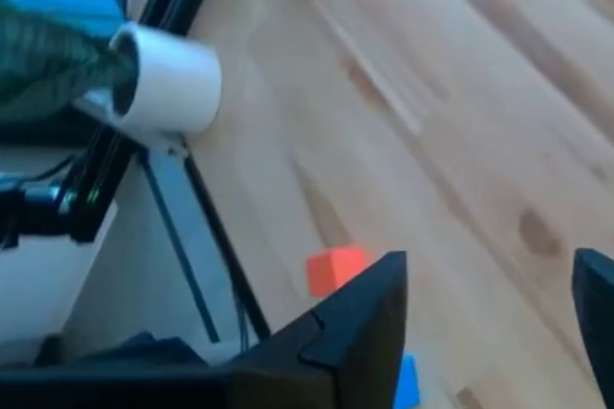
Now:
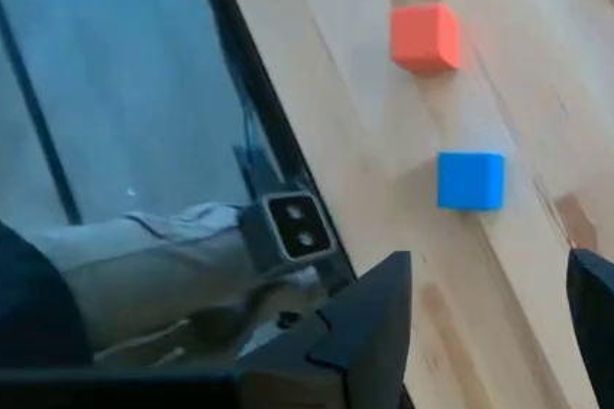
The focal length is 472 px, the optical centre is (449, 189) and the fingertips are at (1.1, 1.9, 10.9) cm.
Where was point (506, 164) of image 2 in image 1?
[415, 365]
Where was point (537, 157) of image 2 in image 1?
[436, 357]
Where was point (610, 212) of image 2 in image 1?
[498, 402]
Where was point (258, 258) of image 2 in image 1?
out of view
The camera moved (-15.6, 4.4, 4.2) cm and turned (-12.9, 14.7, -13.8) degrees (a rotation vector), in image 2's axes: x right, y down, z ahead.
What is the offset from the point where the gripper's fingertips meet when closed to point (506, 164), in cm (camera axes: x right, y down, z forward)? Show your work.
In image 1: (415, 365)
Lens distortion: small
With the camera's turn undone = (415, 365) rotated by (12.9, -14.7, 13.8) degrees = (265, 231)
Shift in x = 265 − 506 = -241 px
Pixels from centre = 265 − 449 = -184 px
Depth = (focal length × move right − pixels from centre × move ahead) / shift = (472 × (-15.6) − (-184) × 4.2) / (-241) = (-7363.2 − (-772.8)) / (-241) = -6590.4 / (-241) = 27.3 cm
Right of the camera = (x − centre x) × depth / focal length = (506 − 449) × 27.3 / 472 = 3.3 cm
Down from the camera = (y − centre y) × depth / focal length = (164 − 189) × 27.3 / 472 = -1.4 cm
From the fingertips = (right, down, depth) − fingertips = (3.3, -1.4, 27.3) − (1.1, 1.9, 10.9) = (2.2, -3.3, 16.4) cm
Between the fingers? no
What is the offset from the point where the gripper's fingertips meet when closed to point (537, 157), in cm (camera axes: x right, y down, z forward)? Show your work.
In image 1: (436, 357)
Lens distortion: small
With the camera's turn undone = (436, 357) rotated by (12.9, -14.7, 13.8) degrees = (288, 228)
Shift in x = 288 − 537 = -249 px
Pixels from centre = 288 − 449 = -161 px
Depth = (focal length × move right − pixels from centre × move ahead) / shift = (472 × (-15.6) − (-161) × 4.2) / (-249) = (-7363.2 − (-676.2)) / (-249) = -6687 / (-249) = 26.9 cm
Right of the camera = (x − centre x) × depth / focal length = (537 − 449) × 26.9 / 472 = 5.0 cm
Down from the camera = (y − centre y) × depth / focal length = (157 − 189) × 26.9 / 472 = -1.8 cm
From the fingertips = (right, down, depth) − fingertips = (5.0, -1.8, 26.9) − (1.1, 1.9, 10.9) = (3.9, -3.7, 16.0) cm
Between the fingers? no
